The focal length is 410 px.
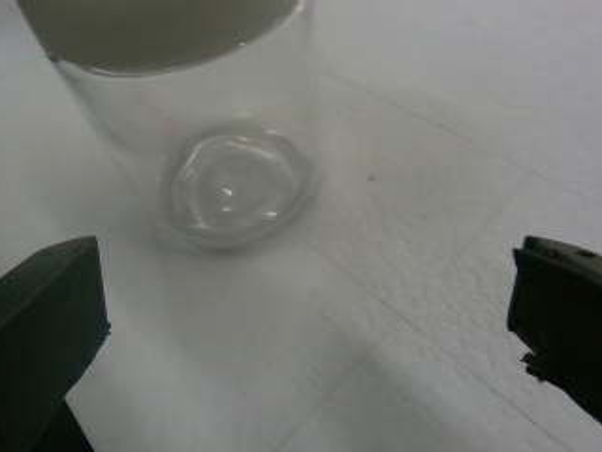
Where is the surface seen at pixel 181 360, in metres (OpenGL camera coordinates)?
(-0.045, -0.051, -0.150)

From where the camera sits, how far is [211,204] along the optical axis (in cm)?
19.1

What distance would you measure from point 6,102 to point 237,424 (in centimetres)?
25.9

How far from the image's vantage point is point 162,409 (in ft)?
0.462

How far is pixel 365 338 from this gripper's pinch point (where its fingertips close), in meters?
0.056

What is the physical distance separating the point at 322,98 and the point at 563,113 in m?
0.117

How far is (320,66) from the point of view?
24.4 cm

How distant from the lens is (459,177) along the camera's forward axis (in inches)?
7.43

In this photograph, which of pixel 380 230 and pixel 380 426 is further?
pixel 380 230

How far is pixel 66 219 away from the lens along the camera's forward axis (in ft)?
0.635

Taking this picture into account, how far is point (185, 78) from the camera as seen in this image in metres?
0.242

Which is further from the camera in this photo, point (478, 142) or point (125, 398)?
point (478, 142)

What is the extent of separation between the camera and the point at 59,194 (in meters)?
0.203

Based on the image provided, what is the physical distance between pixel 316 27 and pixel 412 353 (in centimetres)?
21.7

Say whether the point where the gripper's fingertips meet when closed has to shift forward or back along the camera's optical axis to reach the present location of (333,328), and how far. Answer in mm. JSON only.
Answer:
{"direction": "forward", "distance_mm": 41}

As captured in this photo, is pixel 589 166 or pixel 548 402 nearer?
pixel 548 402

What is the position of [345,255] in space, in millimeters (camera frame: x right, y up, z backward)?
(18, -12, -171)

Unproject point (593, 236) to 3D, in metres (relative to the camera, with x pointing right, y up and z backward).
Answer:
(0.114, -0.004, -0.168)

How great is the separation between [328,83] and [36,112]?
0.184 meters

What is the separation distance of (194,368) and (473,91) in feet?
0.631

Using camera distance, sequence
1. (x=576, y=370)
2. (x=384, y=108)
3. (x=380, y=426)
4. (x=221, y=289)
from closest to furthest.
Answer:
(x=576, y=370) < (x=380, y=426) < (x=221, y=289) < (x=384, y=108)

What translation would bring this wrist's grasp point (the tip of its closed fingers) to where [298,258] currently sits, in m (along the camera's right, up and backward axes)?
(-0.001, -0.007, -0.058)

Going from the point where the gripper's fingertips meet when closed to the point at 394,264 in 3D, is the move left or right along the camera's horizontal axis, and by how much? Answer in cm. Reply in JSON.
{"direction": "right", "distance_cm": 3.7}

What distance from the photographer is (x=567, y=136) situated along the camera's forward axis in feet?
0.649

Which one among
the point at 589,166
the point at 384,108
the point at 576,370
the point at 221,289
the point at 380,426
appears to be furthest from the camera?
the point at 384,108

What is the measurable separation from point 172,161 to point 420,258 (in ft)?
0.416

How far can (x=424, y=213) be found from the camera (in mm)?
179
